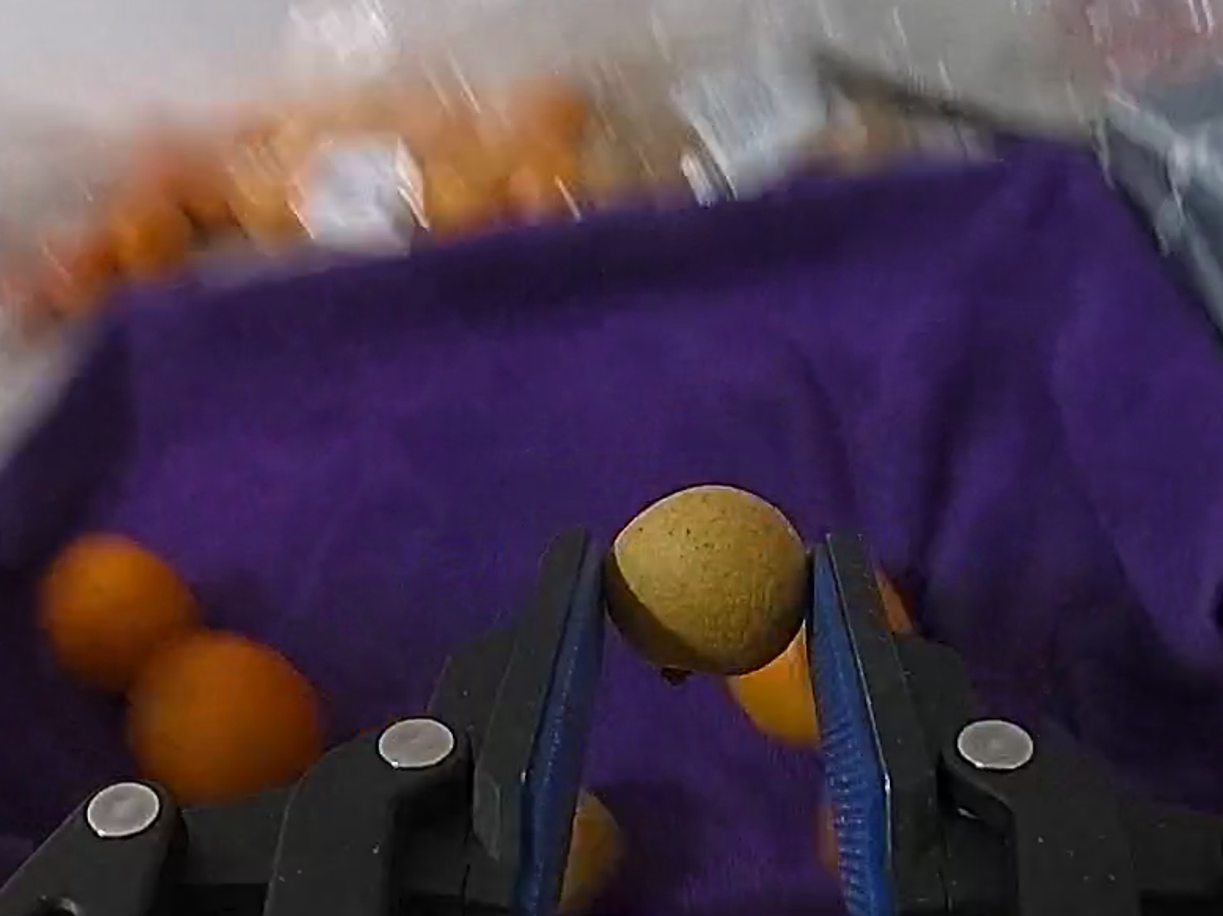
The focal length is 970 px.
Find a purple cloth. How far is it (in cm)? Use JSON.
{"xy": [690, 348], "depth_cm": 26.6}
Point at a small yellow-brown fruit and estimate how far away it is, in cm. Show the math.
Position in the image: (706, 575)
Edges: (610, 581), (807, 581)
Span in pixels = 807 − 610 = 197 px
Actual span ≈ 2.3 cm
Distance from the camera = focal length × actual span ÷ span in pixels = 970 × 2.3 ÷ 197 = 11.3 cm
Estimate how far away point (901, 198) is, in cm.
26.3
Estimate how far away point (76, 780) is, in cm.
17.7
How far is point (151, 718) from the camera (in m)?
0.158
